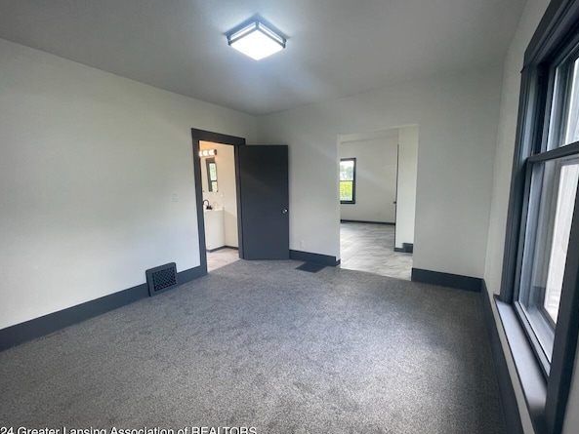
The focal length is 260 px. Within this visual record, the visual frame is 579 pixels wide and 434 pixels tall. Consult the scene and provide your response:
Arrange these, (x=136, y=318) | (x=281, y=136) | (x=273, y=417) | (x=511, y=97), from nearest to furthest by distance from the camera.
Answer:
1. (x=273, y=417)
2. (x=511, y=97)
3. (x=136, y=318)
4. (x=281, y=136)

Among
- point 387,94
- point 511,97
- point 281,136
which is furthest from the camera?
point 281,136

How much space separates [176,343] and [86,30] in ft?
8.69

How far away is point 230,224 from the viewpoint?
5502mm

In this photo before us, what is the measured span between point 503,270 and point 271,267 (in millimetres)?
3036

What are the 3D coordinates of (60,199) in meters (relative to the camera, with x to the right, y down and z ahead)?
(-2.21, -0.17, 2.53)

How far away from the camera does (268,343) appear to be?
2.22 m

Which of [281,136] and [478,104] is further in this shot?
[281,136]

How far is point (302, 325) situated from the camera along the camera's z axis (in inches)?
98.2

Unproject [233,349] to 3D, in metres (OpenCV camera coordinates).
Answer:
(-0.46, 1.11, 2.16)

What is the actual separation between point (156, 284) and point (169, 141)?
6.09 ft

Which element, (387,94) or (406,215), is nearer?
(387,94)

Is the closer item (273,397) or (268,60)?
(273,397)

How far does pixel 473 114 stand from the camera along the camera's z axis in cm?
287

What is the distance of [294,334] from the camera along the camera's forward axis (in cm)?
235

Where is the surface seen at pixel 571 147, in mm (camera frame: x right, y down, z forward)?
(1283, -315, 1133)

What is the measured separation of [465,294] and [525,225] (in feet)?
5.11

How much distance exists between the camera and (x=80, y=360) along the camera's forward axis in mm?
2091

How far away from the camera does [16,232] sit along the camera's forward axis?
2.30 m

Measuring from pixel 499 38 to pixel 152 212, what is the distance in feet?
13.1

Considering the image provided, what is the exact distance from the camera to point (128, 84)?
2972 millimetres

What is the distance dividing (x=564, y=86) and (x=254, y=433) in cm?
267

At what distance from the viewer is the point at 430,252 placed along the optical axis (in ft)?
10.9
